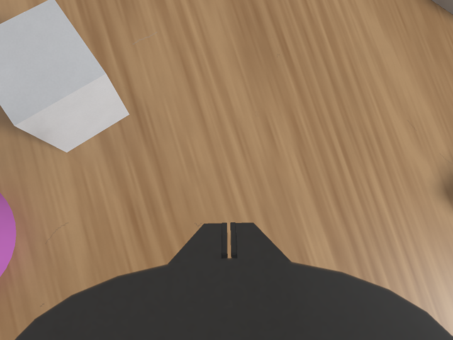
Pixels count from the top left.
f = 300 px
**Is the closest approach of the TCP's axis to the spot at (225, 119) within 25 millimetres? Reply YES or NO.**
YES

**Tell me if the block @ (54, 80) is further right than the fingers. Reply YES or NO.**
NO

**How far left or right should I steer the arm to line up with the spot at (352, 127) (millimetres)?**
Measured left/right from the fingertips, the spot at (352, 127) sits 81 millimetres to the right.

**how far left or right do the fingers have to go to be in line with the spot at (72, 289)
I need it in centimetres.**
The left/right gap between the gripper fingers and the spot at (72, 289) measures 8.2 centimetres to the left.

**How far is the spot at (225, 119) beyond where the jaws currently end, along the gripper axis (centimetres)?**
Along where the gripper points, the separation between its tips and the spot at (225, 119) is 9.9 centimetres.

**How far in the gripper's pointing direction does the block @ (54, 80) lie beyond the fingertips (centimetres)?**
For the fingertips to be even with the block @ (54, 80), the arm must advance 4.4 centimetres.

